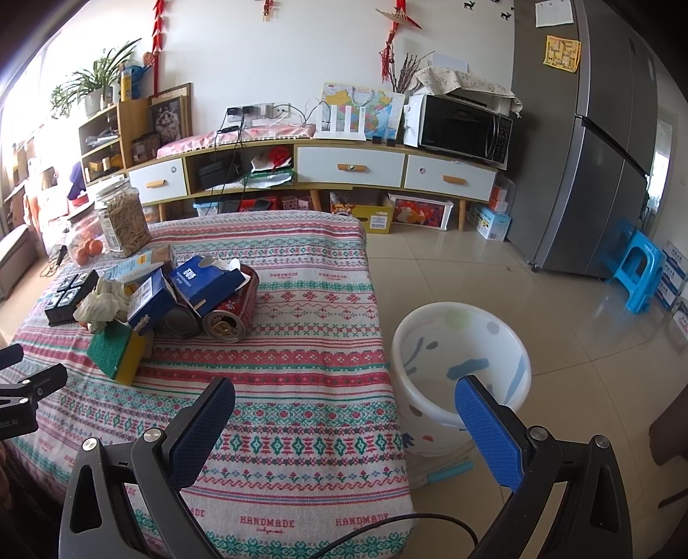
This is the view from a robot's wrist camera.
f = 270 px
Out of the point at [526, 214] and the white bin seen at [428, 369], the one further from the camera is the point at [526, 214].
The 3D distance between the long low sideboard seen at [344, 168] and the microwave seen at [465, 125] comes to 58.5 cm.
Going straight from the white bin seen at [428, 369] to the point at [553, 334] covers 70.5 cm.
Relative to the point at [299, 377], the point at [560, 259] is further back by 73.9 cm.
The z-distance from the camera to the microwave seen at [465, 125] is 88.2 cm.
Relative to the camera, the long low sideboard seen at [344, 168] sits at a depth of 104.6 cm.
